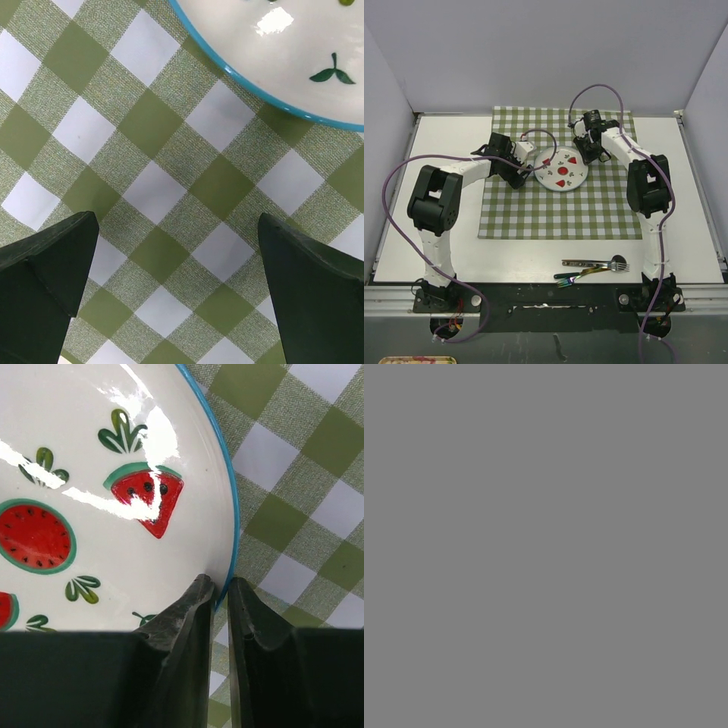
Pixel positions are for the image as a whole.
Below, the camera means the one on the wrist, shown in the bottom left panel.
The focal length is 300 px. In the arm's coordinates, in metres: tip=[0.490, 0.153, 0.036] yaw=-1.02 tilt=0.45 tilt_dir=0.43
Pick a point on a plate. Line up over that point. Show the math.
Plate: at (77, 478)
Where the gripper would land: (220, 578)
Gap right in the image ≈ -0.064 m
Gap up in the image ≈ 0.051 m
Image right, in the arm's axes = (cos(yaw), sin(yaw)) = (cos(-1.02), sin(-1.02)) = (0.523, -0.852)
Image up, in the arm's axes = (-sin(yaw), cos(yaw)) = (0.852, 0.523)
Move = gap right × image right + gap up × image up = -0.064 × (0.523, -0.852) + 0.051 × (0.852, 0.523) = (0.010, 0.081) m
Goal = tip + move = (0.490, 0.153) + (0.010, 0.081) = (0.500, 0.234) m
Length of the move = √(0.010² + 0.081²) = 0.082 m
Already lined up (within 0.02 m)? 0.082 ≥ 0.02, so no
